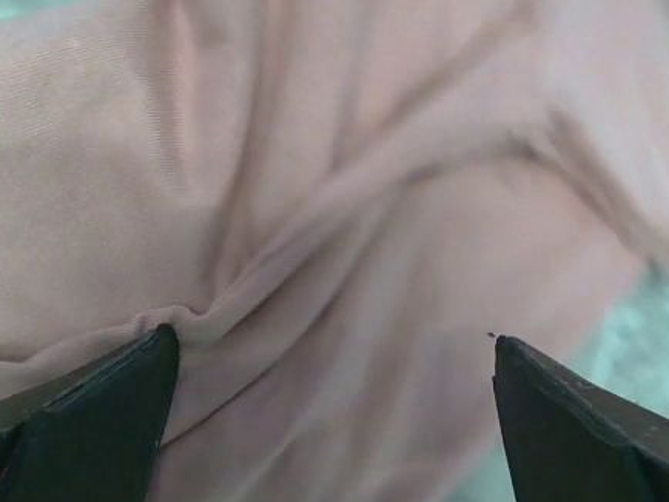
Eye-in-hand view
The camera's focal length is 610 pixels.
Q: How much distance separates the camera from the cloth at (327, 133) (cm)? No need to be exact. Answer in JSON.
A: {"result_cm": 16}
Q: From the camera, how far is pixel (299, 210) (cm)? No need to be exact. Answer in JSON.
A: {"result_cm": 16}
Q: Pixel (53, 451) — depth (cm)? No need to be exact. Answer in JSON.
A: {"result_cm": 9}
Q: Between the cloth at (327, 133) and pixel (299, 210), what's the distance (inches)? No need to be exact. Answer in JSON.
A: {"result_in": 1}
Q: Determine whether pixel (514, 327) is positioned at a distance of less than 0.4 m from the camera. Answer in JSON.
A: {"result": true}
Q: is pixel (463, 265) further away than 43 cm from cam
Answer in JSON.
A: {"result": false}
